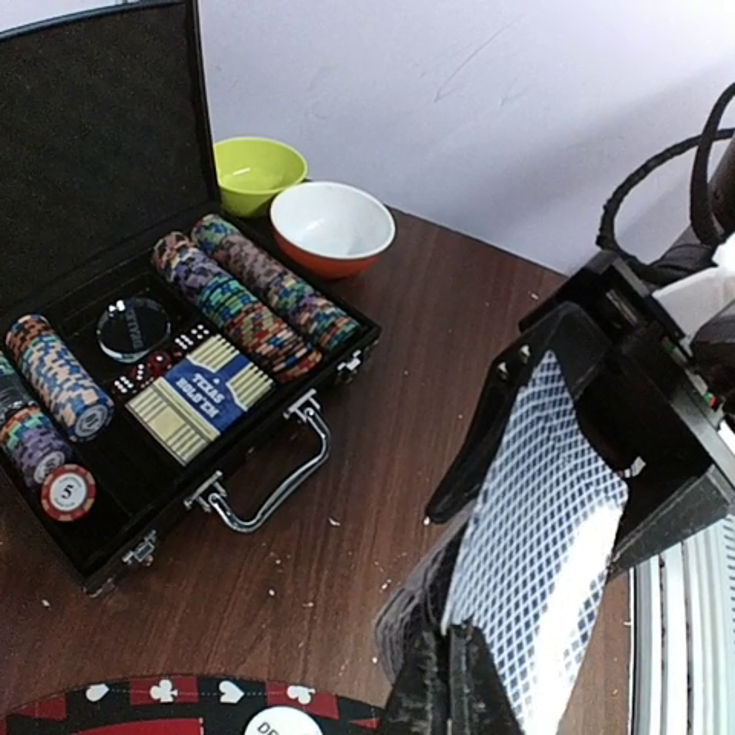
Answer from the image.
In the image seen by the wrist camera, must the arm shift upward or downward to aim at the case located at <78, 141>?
up
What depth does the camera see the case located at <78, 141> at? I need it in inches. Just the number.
11.7
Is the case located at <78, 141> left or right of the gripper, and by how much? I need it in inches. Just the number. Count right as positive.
-11.3
